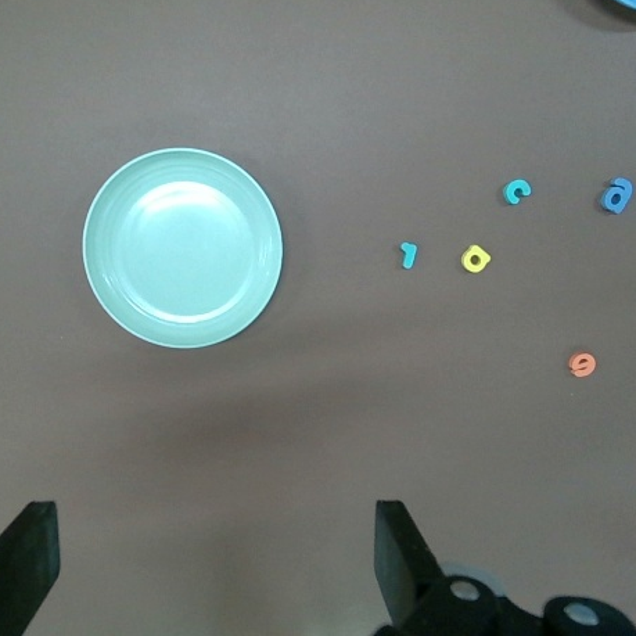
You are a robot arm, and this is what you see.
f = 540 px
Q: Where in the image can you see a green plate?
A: (183, 248)
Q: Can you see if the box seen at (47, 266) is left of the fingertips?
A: This photo doesn't show any box.
